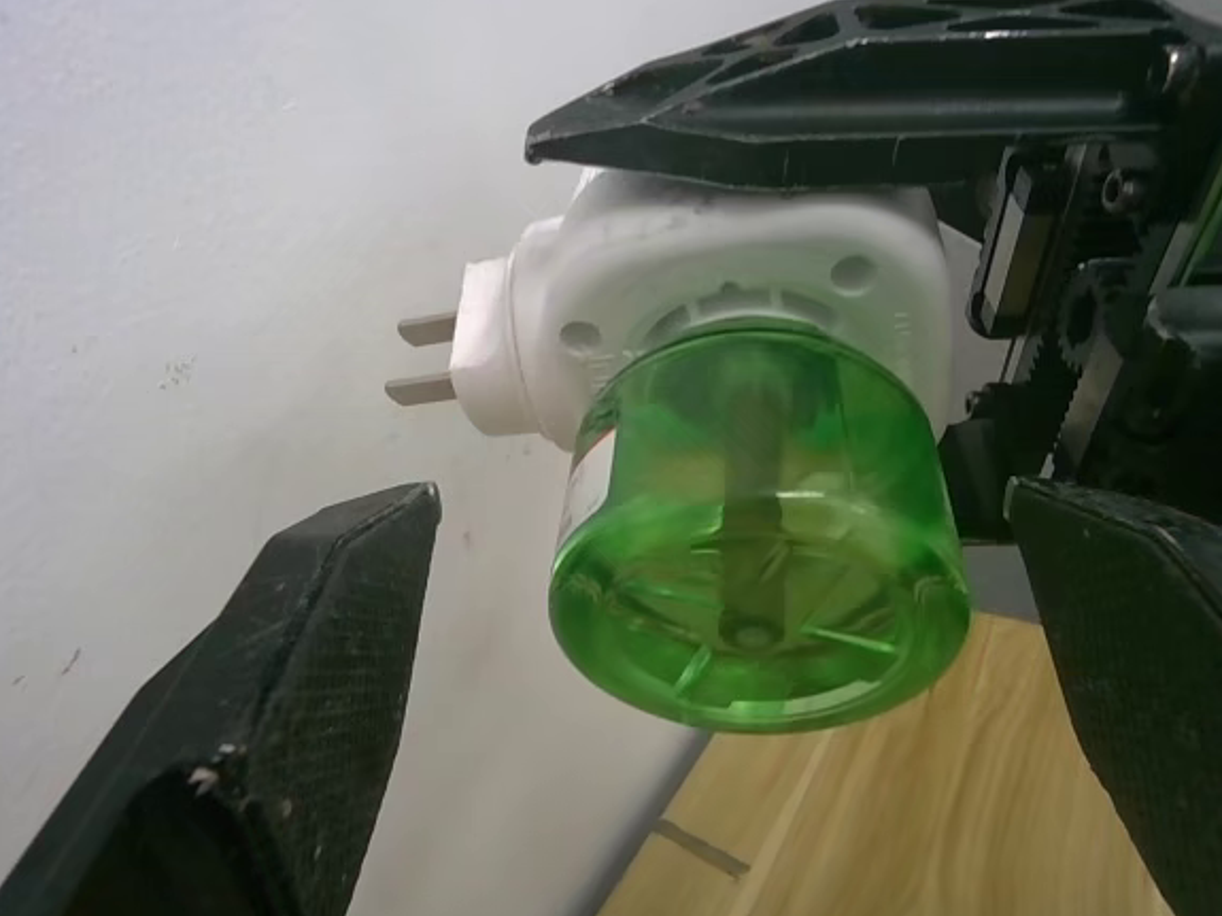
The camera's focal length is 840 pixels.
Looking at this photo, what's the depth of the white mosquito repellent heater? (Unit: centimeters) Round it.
10
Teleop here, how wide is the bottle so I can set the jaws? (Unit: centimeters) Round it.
4
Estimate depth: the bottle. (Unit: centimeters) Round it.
9
